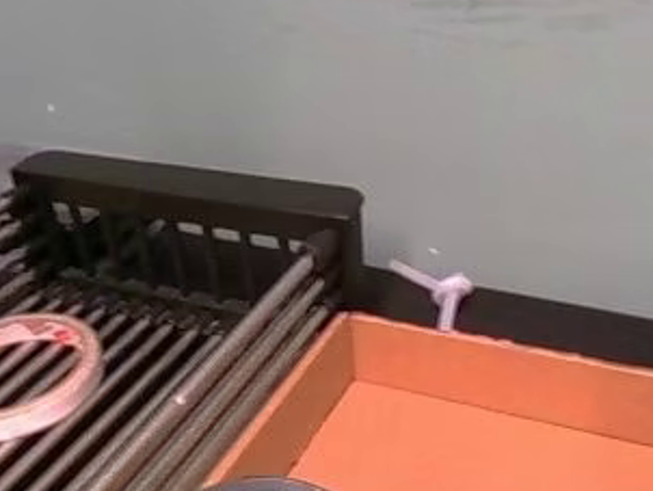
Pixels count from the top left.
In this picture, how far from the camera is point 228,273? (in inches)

19.6 inches

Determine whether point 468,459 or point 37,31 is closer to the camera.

point 468,459

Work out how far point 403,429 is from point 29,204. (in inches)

9.9 inches

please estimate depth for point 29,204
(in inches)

19.3 inches

